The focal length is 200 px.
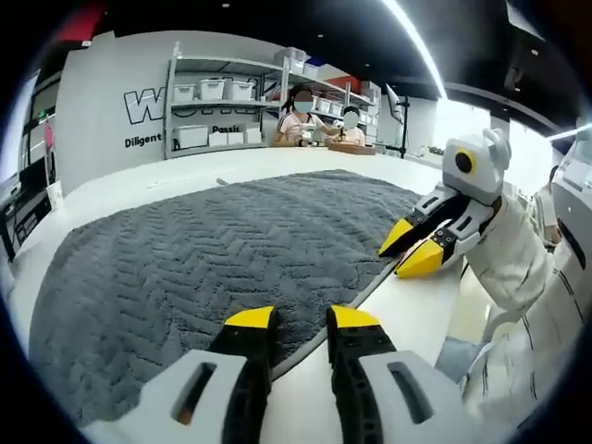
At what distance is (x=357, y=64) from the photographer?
3188mm

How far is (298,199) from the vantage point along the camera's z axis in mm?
322

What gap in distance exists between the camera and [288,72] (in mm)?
2142

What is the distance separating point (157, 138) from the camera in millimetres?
1863

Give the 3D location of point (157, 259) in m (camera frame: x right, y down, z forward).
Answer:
(-0.140, 0.037, 0.153)

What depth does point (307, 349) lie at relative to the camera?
0.322ft

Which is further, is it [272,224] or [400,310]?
[272,224]

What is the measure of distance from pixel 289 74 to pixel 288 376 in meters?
3.112

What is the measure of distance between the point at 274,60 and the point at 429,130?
439.9 centimetres

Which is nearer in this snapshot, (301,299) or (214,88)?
(301,299)

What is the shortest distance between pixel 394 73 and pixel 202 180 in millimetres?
5118

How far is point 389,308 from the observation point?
0.423ft

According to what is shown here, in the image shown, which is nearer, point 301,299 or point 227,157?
point 301,299

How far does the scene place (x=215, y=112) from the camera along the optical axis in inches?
90.13

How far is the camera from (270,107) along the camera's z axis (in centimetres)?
266.1

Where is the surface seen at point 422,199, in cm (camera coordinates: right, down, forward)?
(14.9, -2.7, 20.4)

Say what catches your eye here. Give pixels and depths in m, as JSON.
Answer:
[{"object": "grey towel", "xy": [222, 249], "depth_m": 0.182}, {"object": "white table", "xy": [416, 310], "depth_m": 0.124}]

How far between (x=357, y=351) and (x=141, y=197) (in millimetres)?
448
